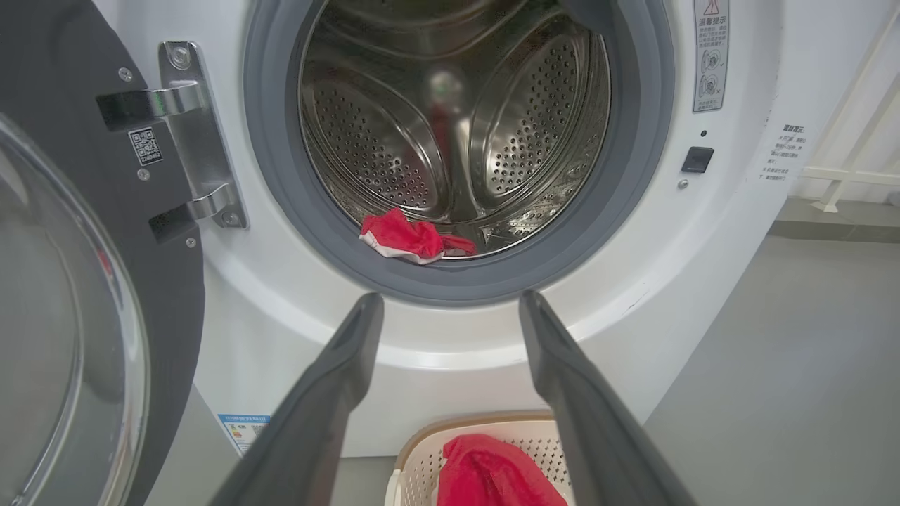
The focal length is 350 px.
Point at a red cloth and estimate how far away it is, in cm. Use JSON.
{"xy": [395, 236], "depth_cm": 39.2}
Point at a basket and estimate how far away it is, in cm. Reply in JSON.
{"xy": [523, 429], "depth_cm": 43.8}
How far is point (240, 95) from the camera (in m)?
0.249
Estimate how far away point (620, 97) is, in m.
0.283
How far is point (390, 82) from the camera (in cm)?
56.3
